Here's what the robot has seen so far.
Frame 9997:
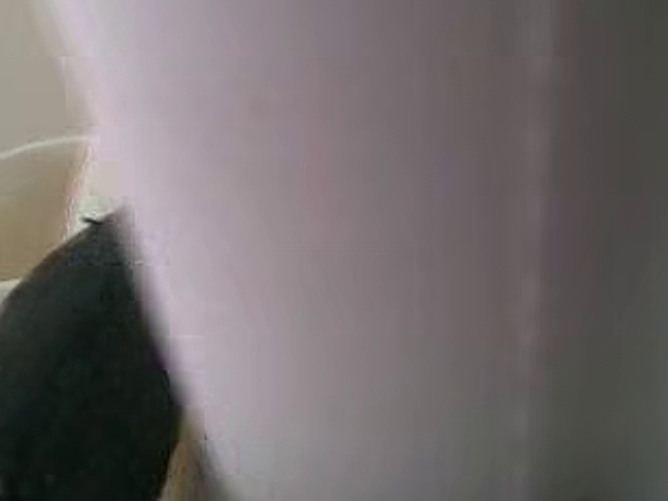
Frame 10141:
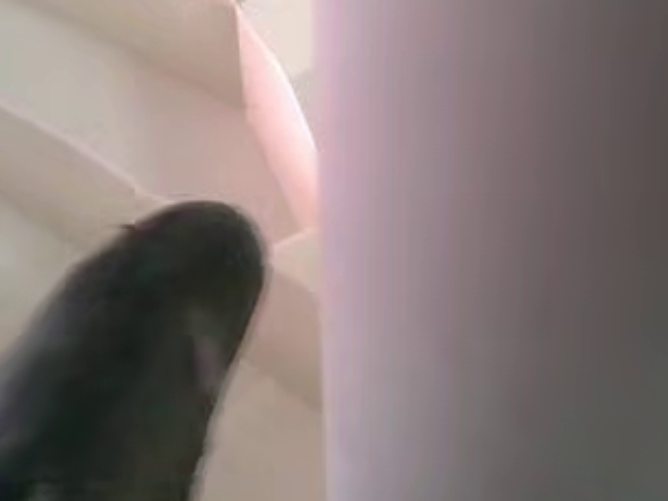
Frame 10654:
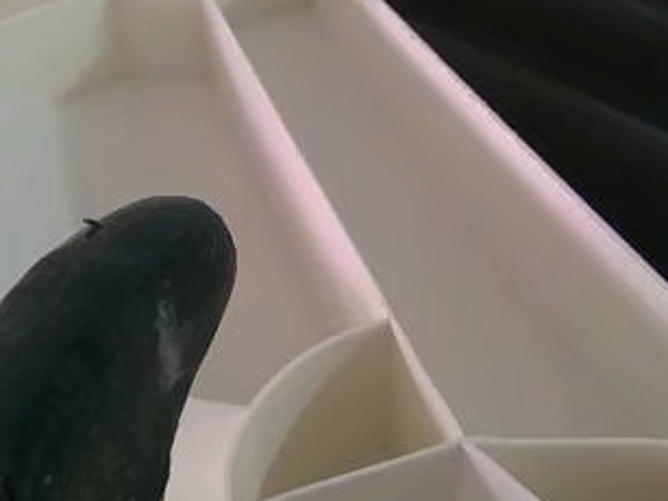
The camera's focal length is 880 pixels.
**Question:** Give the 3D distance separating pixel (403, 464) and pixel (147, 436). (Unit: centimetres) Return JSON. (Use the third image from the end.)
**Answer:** {"answer_cm": 3}

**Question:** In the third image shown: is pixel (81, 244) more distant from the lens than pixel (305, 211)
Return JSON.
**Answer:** {"answer": false}

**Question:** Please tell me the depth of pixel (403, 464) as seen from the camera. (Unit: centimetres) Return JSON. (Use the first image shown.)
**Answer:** {"answer_cm": 6}

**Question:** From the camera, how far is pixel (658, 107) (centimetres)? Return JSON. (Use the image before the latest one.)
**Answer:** {"answer_cm": 4}

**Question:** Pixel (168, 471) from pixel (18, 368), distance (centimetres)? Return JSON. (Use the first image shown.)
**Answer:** {"answer_cm": 2}

